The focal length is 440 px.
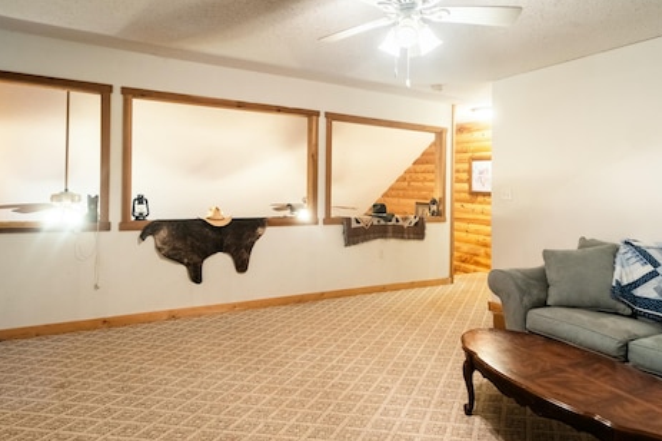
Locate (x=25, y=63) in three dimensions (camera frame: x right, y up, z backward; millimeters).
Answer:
(-2436, 1246, -3348)

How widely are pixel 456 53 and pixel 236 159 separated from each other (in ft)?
9.52

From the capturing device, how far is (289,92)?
480cm

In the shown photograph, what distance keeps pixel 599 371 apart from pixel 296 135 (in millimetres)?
4322

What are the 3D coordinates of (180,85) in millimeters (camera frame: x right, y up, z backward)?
(-1419, 1269, -4085)

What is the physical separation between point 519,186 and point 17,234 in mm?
4614

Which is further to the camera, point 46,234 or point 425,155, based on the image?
point 425,155

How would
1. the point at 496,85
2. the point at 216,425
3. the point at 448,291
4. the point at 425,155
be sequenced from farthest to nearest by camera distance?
the point at 425,155 > the point at 448,291 > the point at 496,85 > the point at 216,425

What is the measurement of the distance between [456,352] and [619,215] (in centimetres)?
184

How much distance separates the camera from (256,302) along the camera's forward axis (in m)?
4.61

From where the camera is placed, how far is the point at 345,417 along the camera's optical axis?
7.80 feet

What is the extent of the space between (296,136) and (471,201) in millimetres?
3391

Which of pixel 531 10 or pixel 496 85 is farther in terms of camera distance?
pixel 496 85

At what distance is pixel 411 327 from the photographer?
414 cm

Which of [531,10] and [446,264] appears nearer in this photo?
[531,10]

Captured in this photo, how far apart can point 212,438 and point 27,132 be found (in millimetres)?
3950

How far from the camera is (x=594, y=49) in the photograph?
12.8ft

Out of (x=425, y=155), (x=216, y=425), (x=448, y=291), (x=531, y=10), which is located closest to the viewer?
(x=216, y=425)

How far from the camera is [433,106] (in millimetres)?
6064

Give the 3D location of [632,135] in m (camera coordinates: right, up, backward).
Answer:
(2.41, 0.68, -3.84)

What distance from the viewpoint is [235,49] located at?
3.79 meters

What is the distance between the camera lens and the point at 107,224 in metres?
3.76

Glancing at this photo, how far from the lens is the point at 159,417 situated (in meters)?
2.26
